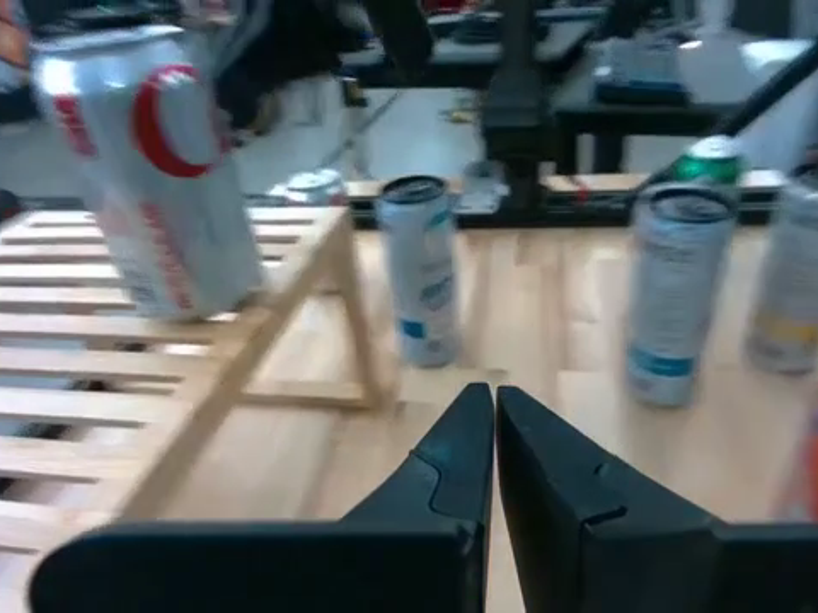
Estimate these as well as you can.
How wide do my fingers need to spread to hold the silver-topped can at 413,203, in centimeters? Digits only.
5.2
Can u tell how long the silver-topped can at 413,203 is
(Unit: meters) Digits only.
0.161
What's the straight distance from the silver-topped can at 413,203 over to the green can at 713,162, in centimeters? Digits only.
31.0
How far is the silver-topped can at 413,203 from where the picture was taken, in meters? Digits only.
0.406
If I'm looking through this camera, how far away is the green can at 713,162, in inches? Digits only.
20.6
